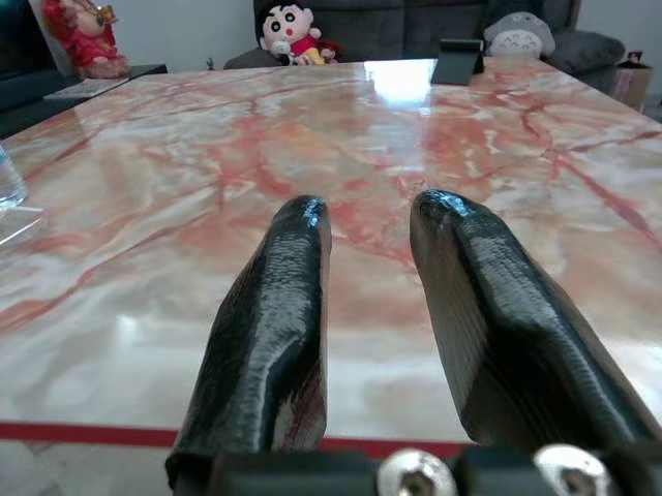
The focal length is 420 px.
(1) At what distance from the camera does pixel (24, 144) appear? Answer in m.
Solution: Approx. 0.585m.
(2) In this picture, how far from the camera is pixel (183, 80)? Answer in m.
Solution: Approx. 0.869m.
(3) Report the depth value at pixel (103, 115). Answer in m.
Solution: Approx. 0.691m.
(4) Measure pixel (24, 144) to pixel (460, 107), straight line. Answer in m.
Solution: Approx. 0.606m.
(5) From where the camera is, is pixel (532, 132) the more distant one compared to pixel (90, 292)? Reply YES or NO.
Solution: YES.
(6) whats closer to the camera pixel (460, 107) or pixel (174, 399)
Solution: Pixel (174, 399).
